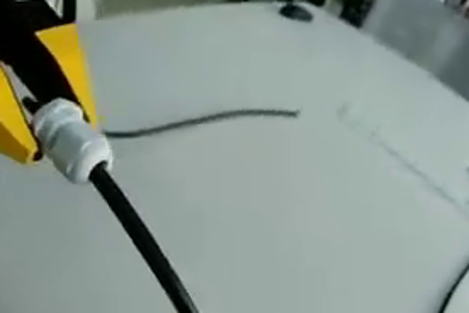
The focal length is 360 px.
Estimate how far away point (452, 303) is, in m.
0.311
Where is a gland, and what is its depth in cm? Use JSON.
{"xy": [70, 136], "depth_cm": 11.3}
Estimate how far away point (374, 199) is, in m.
0.412
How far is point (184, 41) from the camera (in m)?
0.627
